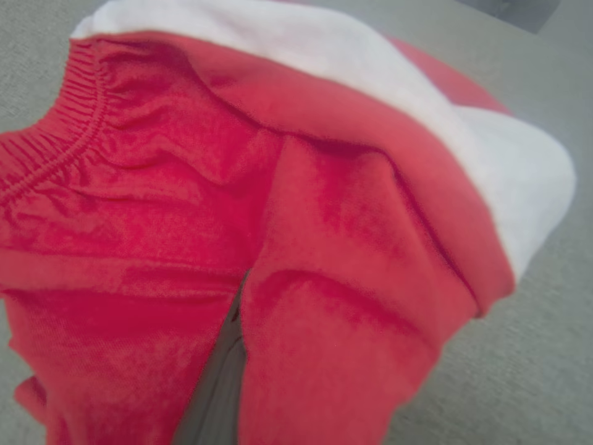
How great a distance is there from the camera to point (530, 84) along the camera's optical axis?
0.539ft

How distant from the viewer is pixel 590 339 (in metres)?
0.109

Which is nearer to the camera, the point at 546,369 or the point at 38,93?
the point at 546,369

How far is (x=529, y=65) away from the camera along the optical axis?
17.2 centimetres

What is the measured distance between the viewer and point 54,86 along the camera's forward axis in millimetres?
156

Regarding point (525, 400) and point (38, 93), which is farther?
point (38, 93)

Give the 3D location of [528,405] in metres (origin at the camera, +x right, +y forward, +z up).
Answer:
(0.075, 0.099, -0.059)

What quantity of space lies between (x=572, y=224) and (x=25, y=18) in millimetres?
316

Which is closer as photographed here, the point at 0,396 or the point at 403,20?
the point at 0,396

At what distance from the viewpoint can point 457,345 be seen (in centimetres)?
10.6

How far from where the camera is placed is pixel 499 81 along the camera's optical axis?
165 mm

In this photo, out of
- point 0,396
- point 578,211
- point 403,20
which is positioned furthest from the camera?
point 403,20

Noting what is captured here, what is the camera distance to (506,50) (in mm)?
177

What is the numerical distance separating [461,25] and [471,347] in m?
0.176

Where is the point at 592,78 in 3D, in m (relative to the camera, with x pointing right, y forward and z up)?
(0.153, 0.171, 0.074)

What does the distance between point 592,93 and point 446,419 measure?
0.573ft

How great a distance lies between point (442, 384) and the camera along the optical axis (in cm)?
10.1

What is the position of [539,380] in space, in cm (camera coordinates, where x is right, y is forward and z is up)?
(8.1, 10.3, -5.2)

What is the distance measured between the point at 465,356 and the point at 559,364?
0.032 metres

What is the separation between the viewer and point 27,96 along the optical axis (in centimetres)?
15.4

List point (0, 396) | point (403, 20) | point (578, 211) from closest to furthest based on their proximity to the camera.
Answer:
point (0, 396) < point (578, 211) < point (403, 20)

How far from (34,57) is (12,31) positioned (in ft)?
0.128

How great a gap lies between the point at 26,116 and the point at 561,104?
266 millimetres
